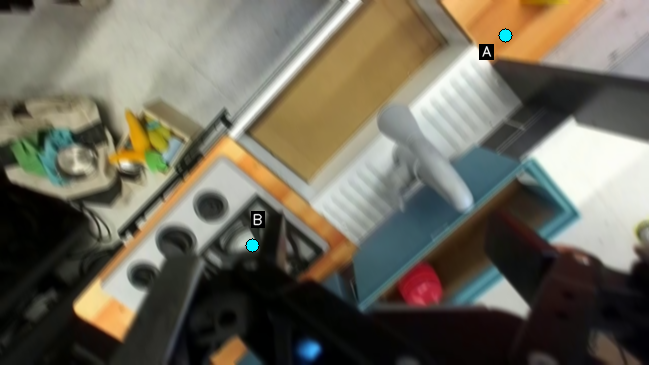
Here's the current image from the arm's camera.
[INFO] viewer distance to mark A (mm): 496
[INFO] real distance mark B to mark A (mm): 460
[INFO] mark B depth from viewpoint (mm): 563
